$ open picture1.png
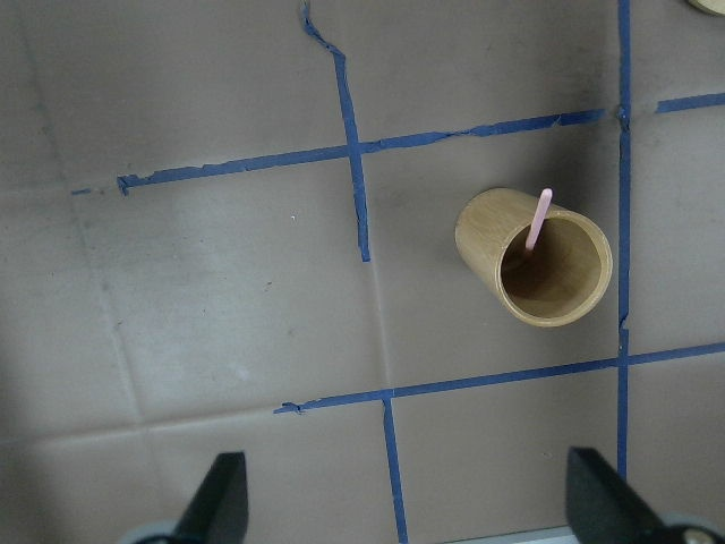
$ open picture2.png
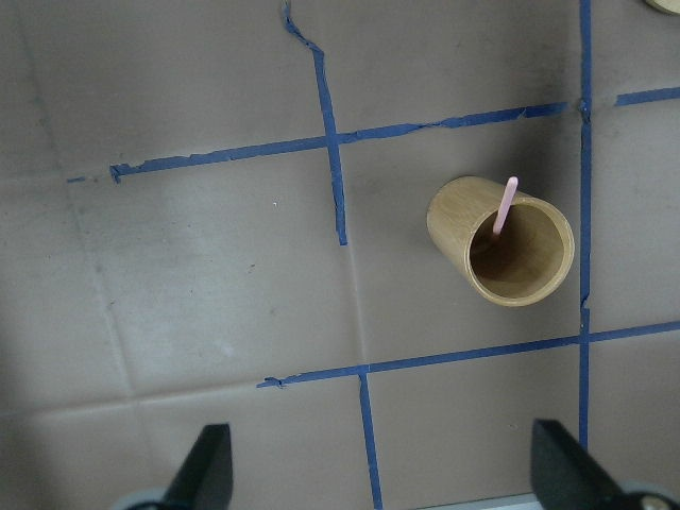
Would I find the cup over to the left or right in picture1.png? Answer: right
